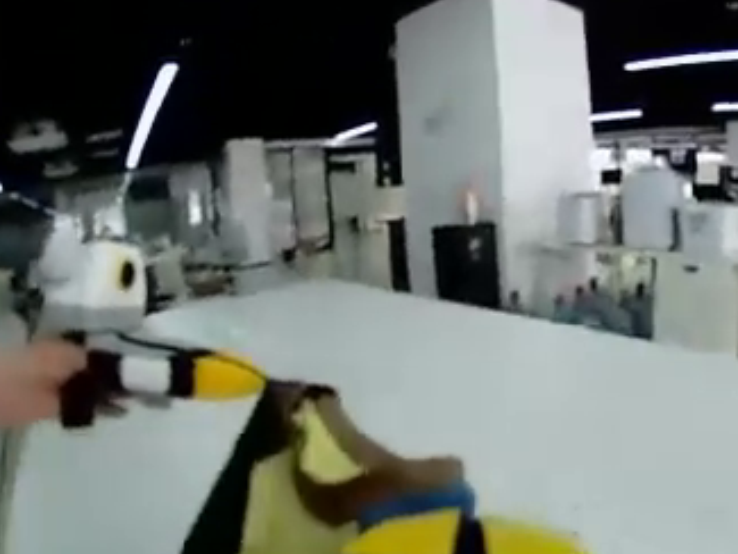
**I'd like the distance from the camera to the surface at (307, 175).
[a] 6.5 m
[b] 3.8 m**
a

**Roughly how far is the surface at (437, 157) from the surface at (666, 319) in the actual scene?
[a] 0.9 m
[b] 8.1 m
[c] 3.9 m
[d] 1.9 m**
d

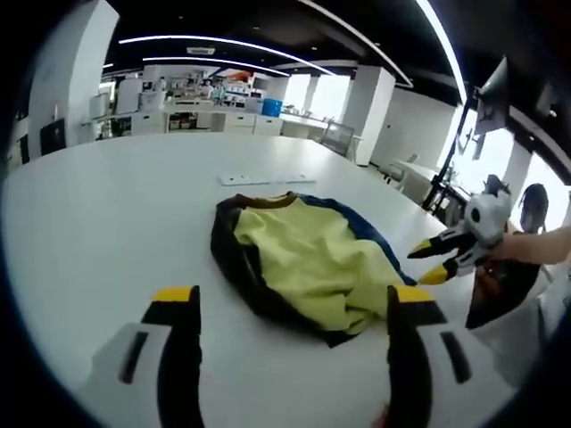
**I'd like the distance from the camera to the surface at (273, 134).
[a] 1.3 m
[b] 4.5 m
[c] 2.4 m
[d] 0.7 m**
c

**Roughly how far is the surface at (338, 107) from the surface at (372, 257) in the actual scene?
[a] 1.8 m
[b] 1.0 m
[c] 3.2 m
[d] 5.7 m**
d

